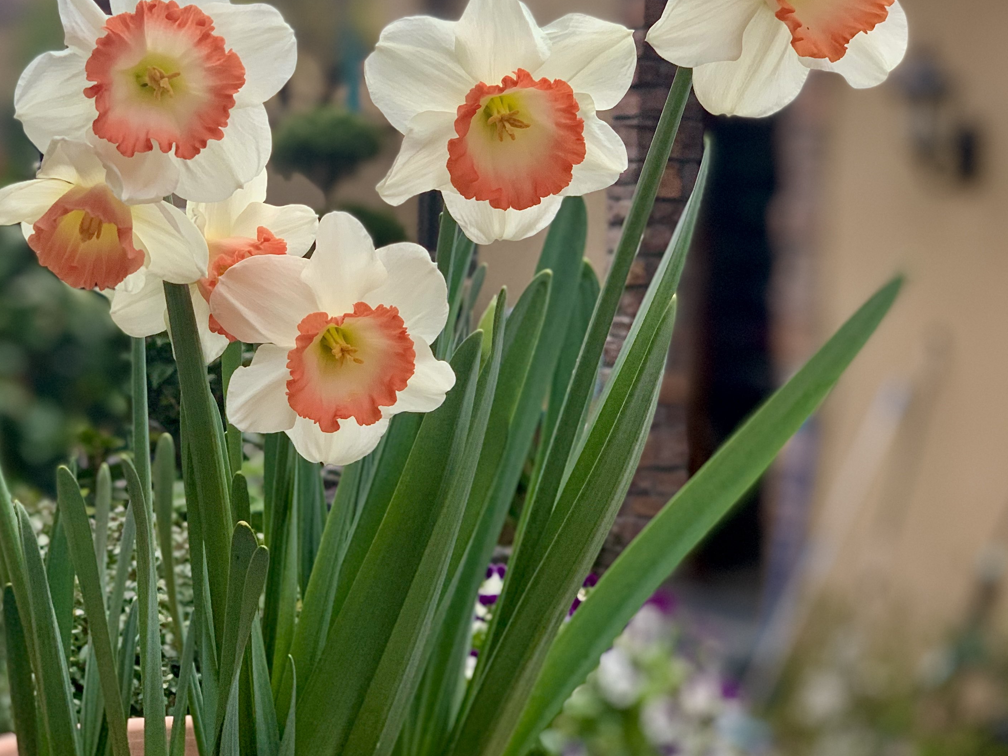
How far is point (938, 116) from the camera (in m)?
2.705
